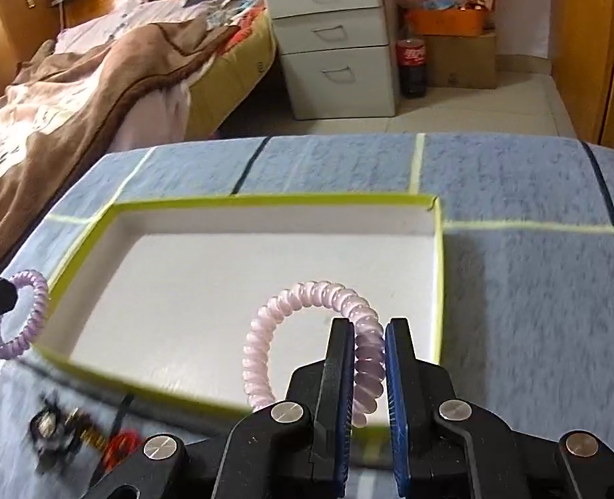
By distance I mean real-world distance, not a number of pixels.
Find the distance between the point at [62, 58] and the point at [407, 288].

1948 mm.

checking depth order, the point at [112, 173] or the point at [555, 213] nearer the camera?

The point at [555, 213].

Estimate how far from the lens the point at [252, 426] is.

77 mm.

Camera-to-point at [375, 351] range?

118 mm.

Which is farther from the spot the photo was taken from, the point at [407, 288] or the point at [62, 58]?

The point at [62, 58].

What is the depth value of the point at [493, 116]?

1259 mm.

